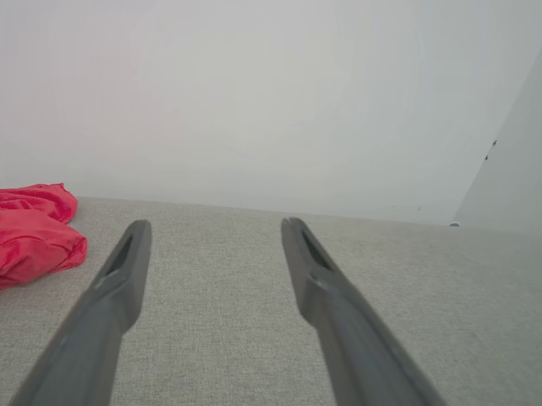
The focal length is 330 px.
The depth of the surface at (228, 324) is 11.0 inches.
The surface at (451, 107) lies at roughly 27.0 inches from the camera.
The camera sees the surface at (227, 216) at a depth of 17.2 inches.
In terms of distance to the camera, between the surface at (435, 101) and the surface at (438, 4) the larger belongs to the surface at (435, 101).
